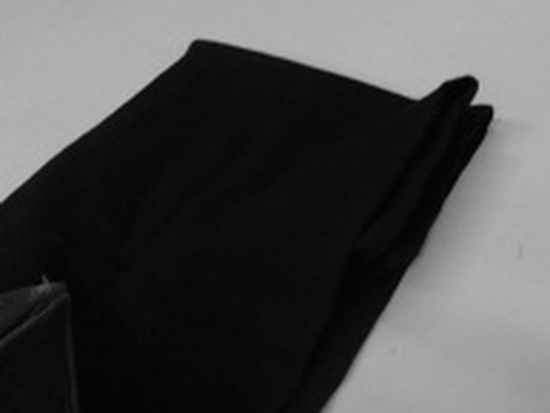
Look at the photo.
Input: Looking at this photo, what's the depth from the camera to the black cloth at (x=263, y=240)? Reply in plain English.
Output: 0.255 m from the camera.
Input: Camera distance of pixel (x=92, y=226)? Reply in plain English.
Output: I'd estimate 0.292 m.
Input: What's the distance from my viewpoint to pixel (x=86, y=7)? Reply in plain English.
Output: 0.496 m, roughly.
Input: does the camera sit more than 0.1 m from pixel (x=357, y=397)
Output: Yep
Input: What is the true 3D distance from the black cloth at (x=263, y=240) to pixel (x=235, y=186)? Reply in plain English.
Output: They're about 0.041 m apart.
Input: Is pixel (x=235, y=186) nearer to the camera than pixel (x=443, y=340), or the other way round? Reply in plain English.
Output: I'd say pixel (x=443, y=340).
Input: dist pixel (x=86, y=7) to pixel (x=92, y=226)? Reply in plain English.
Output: It comes to 0.266 m.
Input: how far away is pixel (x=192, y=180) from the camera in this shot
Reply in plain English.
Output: About 0.298 m from the camera.
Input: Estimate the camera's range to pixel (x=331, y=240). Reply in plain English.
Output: It's 0.233 m away.
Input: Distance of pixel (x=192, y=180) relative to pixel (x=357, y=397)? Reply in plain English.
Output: Just about 0.142 m.
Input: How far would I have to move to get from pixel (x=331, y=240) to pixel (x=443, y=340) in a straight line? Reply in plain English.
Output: My estimate is 0.056 m.
